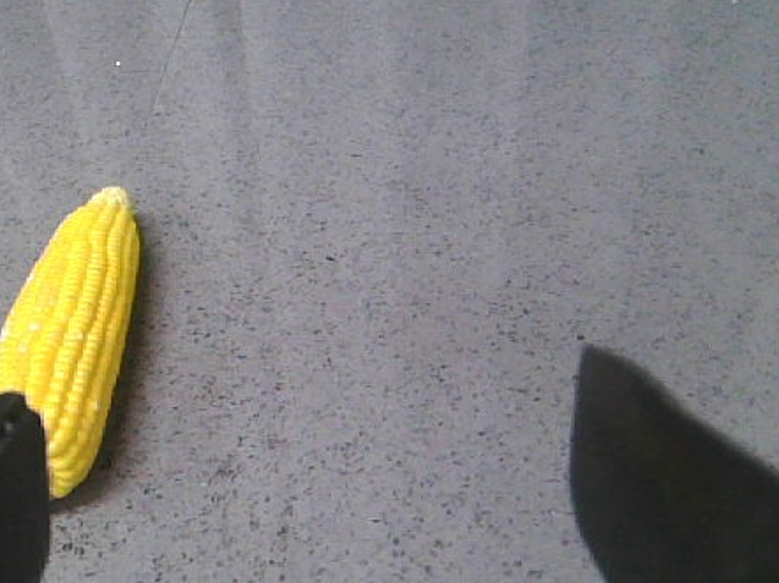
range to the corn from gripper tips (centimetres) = 24.8
